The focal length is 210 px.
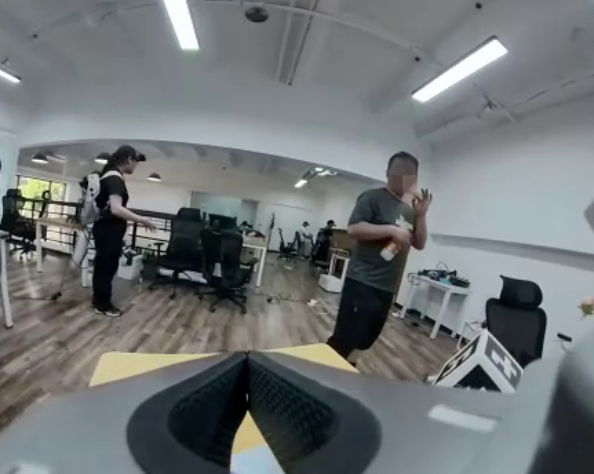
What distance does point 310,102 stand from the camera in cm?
315.1

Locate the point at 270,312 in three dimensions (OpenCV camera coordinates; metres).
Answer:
(-0.314, 0.967, 2.558)

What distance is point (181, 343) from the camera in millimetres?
1378

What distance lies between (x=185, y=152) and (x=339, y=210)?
168.67 inches

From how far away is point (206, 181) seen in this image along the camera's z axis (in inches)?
194.03

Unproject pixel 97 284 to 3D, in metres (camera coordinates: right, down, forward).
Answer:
(-1.807, 0.428, 1.321)

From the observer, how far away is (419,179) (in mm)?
3728

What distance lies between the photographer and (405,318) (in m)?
3.37

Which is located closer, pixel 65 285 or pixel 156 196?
pixel 65 285

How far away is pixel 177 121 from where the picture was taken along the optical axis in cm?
266.5

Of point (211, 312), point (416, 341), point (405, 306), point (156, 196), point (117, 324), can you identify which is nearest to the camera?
point (117, 324)

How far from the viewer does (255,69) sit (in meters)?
2.86

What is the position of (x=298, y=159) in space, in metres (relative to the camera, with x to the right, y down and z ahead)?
(0.048, -1.205, 3.176)

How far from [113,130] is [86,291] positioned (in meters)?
2.66

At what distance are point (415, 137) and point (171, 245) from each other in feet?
15.10

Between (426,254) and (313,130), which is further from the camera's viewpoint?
(426,254)

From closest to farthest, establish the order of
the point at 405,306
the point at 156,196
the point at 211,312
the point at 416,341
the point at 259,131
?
1. the point at 211,312
2. the point at 416,341
3. the point at 259,131
4. the point at 405,306
5. the point at 156,196

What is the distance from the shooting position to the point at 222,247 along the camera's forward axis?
6.510 feet

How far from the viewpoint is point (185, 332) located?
1549 millimetres

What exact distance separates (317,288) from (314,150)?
2.62 meters

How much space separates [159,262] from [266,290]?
183.8 cm

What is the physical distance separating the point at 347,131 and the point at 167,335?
3.76 metres
